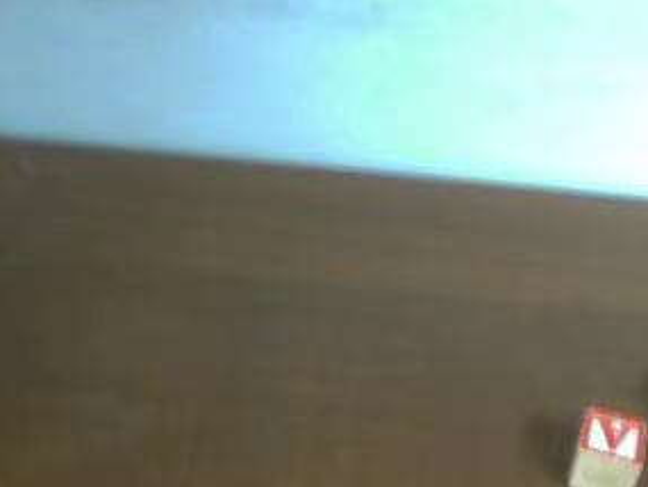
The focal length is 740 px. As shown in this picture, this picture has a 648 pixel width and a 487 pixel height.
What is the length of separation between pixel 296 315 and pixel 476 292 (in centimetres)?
11.8

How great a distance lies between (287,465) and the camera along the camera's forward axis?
369mm

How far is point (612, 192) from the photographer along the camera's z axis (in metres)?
0.579

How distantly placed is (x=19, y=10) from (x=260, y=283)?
0.950 feet

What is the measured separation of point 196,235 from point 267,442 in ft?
0.647

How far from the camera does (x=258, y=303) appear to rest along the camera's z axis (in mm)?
473

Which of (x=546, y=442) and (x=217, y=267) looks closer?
(x=546, y=442)

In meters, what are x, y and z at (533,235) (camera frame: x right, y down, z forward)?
(0.154, -0.006, 0.531)

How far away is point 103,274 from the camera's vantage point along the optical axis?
1.652 ft

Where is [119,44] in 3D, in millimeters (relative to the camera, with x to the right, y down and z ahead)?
(-151, -149, 598)

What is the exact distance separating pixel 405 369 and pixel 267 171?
0.245 metres

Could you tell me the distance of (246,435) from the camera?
0.385 m

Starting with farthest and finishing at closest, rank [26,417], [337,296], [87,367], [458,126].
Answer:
[458,126] > [337,296] > [87,367] > [26,417]

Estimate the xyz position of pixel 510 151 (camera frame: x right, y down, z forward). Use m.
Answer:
(0.149, -0.073, 0.579)

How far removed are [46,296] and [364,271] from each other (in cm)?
19.8

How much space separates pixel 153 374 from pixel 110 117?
28.2 cm

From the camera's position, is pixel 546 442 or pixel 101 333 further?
pixel 101 333

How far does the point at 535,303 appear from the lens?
467 mm

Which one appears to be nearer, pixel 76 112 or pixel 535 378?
pixel 535 378

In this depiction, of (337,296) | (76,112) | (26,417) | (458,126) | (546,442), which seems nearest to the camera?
(546,442)

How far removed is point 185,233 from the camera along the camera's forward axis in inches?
21.24

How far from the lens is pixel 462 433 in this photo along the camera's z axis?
380 mm

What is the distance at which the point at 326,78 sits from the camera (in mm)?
578
